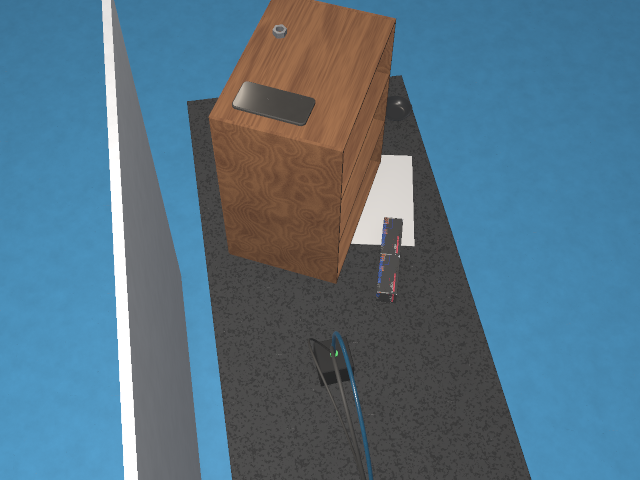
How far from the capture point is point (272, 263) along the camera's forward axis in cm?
195.9

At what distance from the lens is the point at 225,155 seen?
1675 mm

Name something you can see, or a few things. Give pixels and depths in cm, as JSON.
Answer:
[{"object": "phone", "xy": [274, 103], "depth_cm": 160.7}]

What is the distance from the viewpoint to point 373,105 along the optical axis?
182.7cm

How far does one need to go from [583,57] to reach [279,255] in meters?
2.243

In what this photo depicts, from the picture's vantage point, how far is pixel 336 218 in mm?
1730

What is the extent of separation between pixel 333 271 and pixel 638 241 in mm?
1635

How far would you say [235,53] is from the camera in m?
3.605

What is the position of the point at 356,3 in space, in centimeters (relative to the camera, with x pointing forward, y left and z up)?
(379.1, -16.5, 106.8)

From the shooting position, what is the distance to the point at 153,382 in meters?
1.667

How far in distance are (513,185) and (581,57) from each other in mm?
796

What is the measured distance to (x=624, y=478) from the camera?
2.582 m

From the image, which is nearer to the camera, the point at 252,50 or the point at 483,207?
the point at 252,50

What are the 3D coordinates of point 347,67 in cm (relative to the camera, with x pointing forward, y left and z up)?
(167.4, -5.5, 34.4)

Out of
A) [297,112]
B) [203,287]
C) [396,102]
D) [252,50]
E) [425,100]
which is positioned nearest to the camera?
[297,112]

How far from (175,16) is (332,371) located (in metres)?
2.447

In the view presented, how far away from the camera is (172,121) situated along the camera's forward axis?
338.4cm

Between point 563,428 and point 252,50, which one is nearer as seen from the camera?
point 252,50
